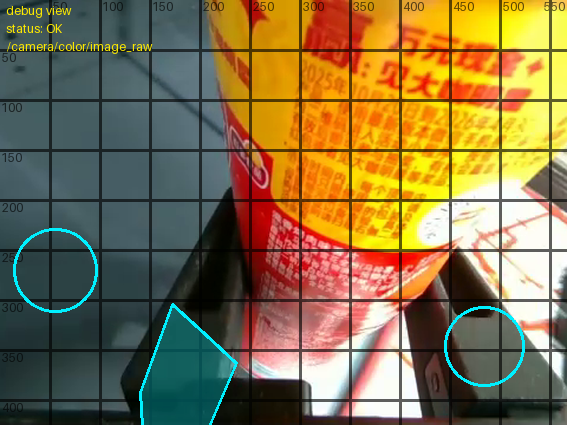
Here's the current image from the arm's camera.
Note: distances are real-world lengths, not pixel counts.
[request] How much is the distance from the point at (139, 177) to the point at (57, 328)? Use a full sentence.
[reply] A straight line from the point at (139, 177) to the point at (57, 328) would be 105 mm long.
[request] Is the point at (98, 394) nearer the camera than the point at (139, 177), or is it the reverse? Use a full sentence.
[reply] For the point at (98, 394) versus the point at (139, 177), closer to the camera is the point at (98, 394).
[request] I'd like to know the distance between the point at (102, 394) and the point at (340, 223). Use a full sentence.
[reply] Measured point to point, the point at (102, 394) and the point at (340, 223) are 183 mm apart.
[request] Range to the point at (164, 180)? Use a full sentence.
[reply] In camera coordinates, the point at (164, 180) has a depth of 265 mm.
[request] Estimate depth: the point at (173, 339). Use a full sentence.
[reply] From where the picture was taken, the point at (173, 339) is about 68 mm away.
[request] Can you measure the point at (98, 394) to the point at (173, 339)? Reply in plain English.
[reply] Straight-line distance, the point at (98, 394) to the point at (173, 339): 151 mm.
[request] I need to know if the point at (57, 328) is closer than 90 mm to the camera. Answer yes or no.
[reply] No.
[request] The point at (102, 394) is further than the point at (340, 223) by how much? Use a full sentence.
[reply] The point at (102, 394) is more remote from the camera than the point at (340, 223) by 131 mm.
